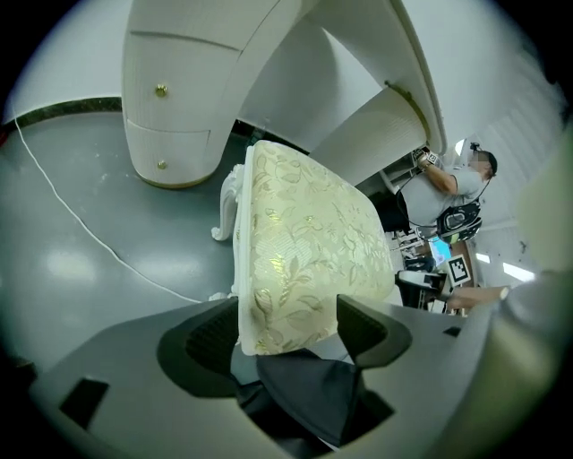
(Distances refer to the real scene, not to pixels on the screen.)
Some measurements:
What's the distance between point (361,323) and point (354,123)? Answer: 677 mm
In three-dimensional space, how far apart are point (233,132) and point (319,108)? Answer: 549 mm
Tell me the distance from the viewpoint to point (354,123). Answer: 448 mm
